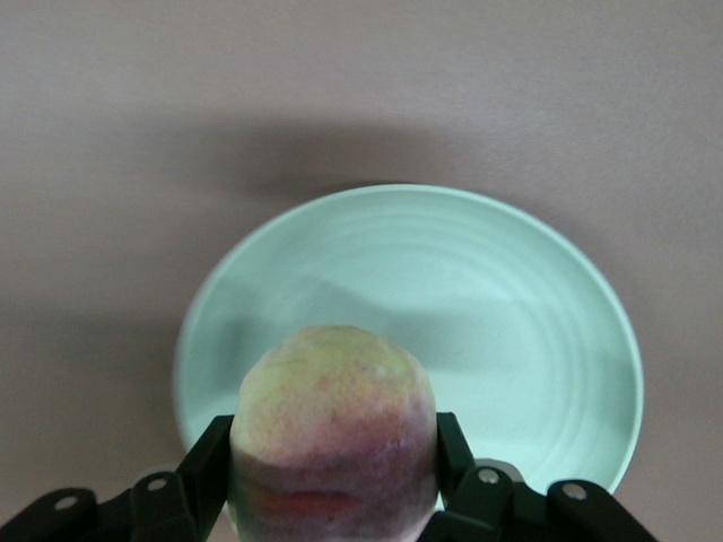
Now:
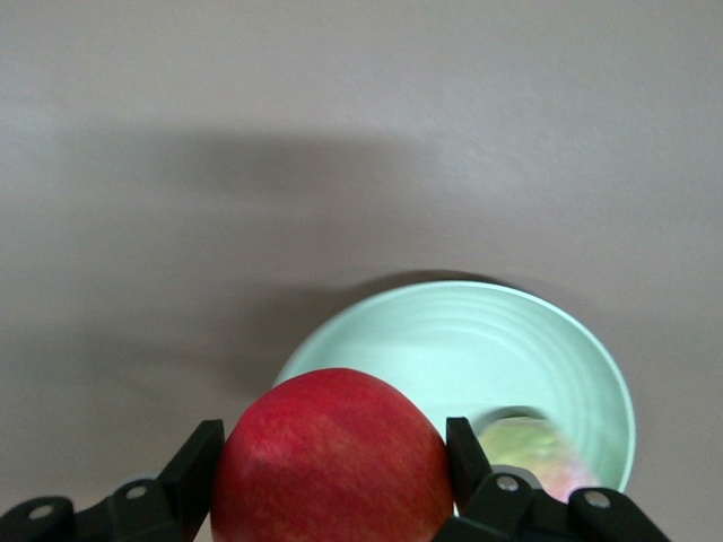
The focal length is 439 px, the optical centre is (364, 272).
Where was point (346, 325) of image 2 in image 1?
[273, 237]
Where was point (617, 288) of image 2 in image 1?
[629, 210]
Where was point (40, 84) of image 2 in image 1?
out of view
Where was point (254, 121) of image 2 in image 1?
out of view
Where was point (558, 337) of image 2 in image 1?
[546, 267]
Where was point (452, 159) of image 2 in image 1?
[416, 25]
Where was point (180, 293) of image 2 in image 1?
[83, 192]
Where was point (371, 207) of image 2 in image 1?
[311, 87]
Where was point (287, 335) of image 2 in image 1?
[210, 252]
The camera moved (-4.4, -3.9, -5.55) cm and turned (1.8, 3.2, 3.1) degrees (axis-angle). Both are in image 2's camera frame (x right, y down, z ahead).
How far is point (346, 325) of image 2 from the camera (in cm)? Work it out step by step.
Match in image 1: (273, 237)
Lens distortion: small
With the camera's turn undone = (273, 237) rotated by (-1.8, -3.2, -3.1) degrees = (246, 256)
Shift in x = 246 - 346 = -100 px
Pixels from centre = 246 - 364 = -118 px
Depth = (focal length * move right - pixels from centre * move ahead) / shift = (439 * (-4.4) - (-118) * (-5.55)) / (-100) = (-1931.6 - 654.9) / (-100) = -2586.5 / (-100) = 25.9 cm
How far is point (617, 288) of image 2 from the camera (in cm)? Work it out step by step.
Match in image 1: (629, 210)
Lens distortion: small
With the camera's turn undone = (629, 210) rotated by (-1.8, -3.2, -3.1) degrees = (592, 213)
Shift in y = 213 - 288 = -75 px
Pixels from centre = 213 - 272 = -59 px
Depth = (focal length * move down - pixels from centre * move ahead) / shift = (439 * (-3.9) - (-59) * (-5.55)) / (-75) = (-1712.1 - 327.45) / (-75) = -2039.55 / (-75) = 27.2 cm
